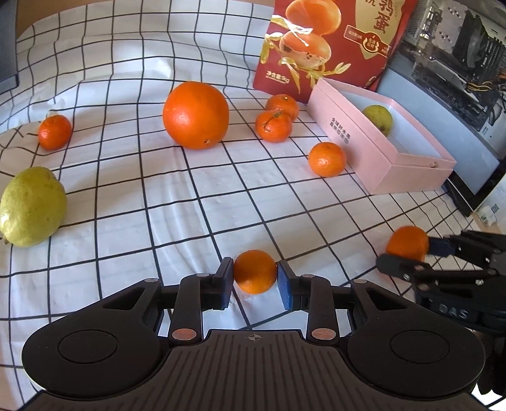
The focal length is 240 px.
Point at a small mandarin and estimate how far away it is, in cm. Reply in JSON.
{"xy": [255, 271], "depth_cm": 13.9}
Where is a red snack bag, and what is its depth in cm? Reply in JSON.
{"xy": [329, 41], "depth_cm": 30.2}
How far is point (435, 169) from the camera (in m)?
0.271
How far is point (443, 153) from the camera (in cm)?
30.5
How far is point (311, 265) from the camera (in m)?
0.188
